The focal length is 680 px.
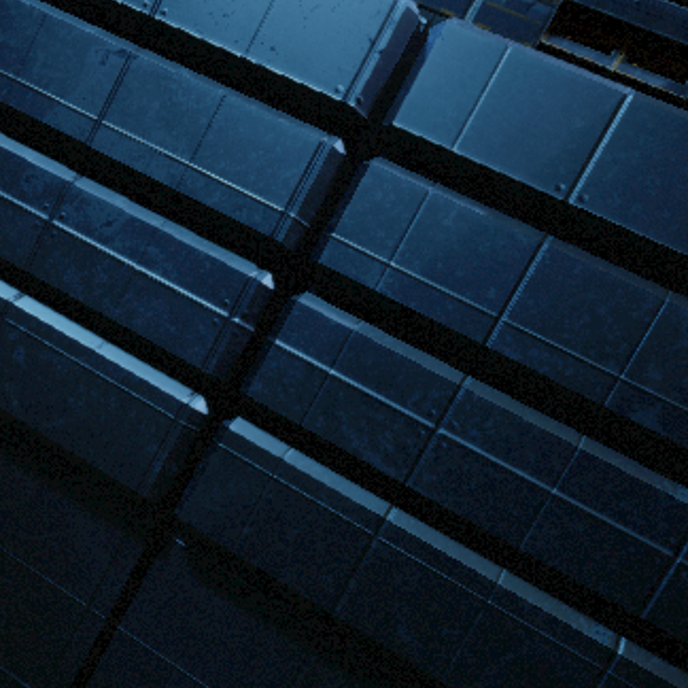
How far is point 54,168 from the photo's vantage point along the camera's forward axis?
4881 millimetres

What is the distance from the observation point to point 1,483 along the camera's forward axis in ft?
15.4

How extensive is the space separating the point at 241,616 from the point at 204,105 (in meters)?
3.39

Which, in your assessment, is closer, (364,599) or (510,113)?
(364,599)

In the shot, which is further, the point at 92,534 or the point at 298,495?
the point at 92,534

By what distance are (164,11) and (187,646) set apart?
168 inches

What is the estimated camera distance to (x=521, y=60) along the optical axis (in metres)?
4.47

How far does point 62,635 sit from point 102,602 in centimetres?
40

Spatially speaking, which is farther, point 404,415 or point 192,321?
point 192,321

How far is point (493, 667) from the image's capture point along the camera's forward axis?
3.80 meters

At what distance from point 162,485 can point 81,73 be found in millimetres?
2878

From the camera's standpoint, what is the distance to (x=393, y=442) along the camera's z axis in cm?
414

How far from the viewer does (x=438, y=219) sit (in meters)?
4.36

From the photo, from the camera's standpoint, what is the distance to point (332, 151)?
180 inches

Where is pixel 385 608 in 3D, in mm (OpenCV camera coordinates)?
(253, 1614, 3952)

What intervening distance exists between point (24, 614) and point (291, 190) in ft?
11.4

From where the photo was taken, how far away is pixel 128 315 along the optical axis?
4.56 metres

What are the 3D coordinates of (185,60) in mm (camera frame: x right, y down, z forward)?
(-1118, -1917, 5074)

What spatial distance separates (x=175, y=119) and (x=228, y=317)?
1.38 metres

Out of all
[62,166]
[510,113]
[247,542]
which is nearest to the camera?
[247,542]

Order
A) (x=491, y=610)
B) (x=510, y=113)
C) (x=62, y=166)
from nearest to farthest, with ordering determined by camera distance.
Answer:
(x=491, y=610) → (x=510, y=113) → (x=62, y=166)

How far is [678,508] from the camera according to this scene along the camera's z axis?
3.84 metres

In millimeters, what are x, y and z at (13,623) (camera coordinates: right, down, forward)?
(-2389, 2009, 4493)
